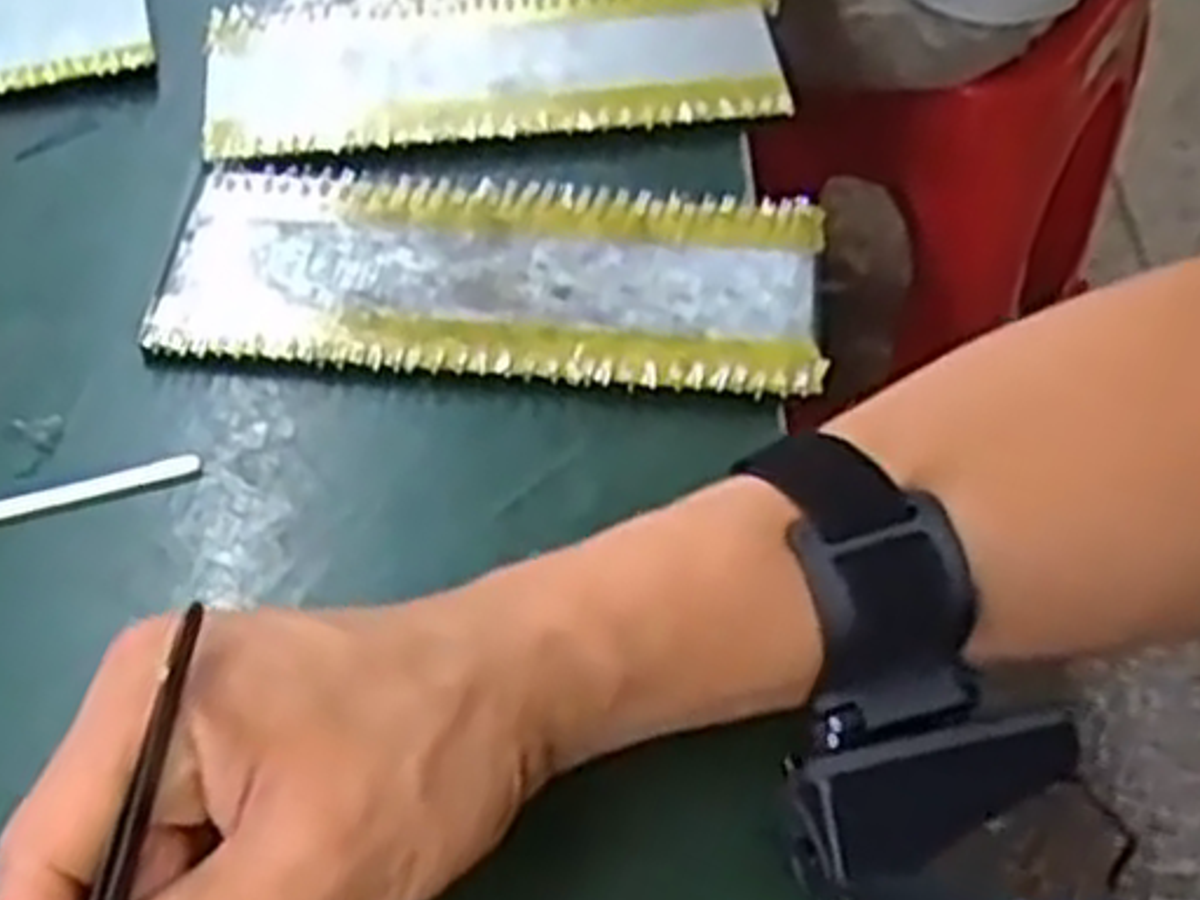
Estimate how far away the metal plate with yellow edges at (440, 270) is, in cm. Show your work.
Endpoints: (170, 257), (818, 300)
Actual size ≈ 20.5 cm
Size in pixels = √((818 − 170)² + (300 − 257)²) = 649 px
Focal length ≈ 1550 px
Distance from the camera = focal length × actual size / size in pixels = 1550 × 20.5 / 649 = 49.0 cm
